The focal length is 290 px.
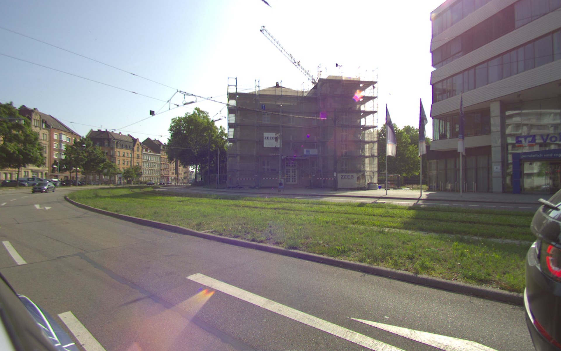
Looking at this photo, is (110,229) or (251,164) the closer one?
(110,229)

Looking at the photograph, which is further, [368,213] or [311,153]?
[311,153]

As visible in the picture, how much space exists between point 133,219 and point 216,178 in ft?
98.0

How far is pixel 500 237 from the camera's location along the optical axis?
260 inches

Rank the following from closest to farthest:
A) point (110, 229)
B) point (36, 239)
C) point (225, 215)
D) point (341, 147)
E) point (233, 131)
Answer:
point (36, 239)
point (110, 229)
point (225, 215)
point (233, 131)
point (341, 147)

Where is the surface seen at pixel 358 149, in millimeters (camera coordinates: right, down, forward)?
(11578, -3411, 41192)

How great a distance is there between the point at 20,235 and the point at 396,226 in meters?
10.7

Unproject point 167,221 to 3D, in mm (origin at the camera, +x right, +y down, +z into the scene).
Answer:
(-3538, 1485, 9527)

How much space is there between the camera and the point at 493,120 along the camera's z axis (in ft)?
87.8

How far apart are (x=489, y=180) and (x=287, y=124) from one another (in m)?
23.5

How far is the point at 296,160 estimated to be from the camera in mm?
38581

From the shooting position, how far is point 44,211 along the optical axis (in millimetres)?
14824

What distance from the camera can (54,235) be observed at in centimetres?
812

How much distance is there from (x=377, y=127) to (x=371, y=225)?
34386 mm

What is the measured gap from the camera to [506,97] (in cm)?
2559

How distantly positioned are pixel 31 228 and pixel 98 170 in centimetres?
7518

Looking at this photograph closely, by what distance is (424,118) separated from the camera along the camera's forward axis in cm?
2122

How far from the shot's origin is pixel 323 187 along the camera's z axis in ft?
127

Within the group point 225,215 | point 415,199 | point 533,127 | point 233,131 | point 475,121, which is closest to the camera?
point 225,215

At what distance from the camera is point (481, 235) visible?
690cm

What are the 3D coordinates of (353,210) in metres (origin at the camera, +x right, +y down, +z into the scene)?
(3.19, 1.46, 12.09)

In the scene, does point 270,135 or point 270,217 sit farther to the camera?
point 270,135

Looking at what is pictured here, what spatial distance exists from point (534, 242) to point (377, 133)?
1404 inches
